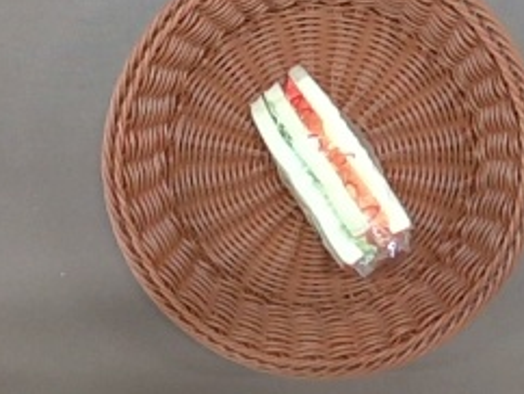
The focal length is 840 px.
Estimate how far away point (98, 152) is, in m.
0.617
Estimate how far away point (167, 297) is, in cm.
58.1
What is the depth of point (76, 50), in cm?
60.5
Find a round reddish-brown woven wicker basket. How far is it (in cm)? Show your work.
Pixel: (405, 48)
Edge pixels: (131, 61), (518, 254)
Span in the image = sqrt((518 - 131)^2 + (254 - 61)^2) = 432 px
Actual span ≈ 28.8 cm
Depth = focal length * actual span / span in the image = 840 * 28.8 / 432 = 56.0 cm
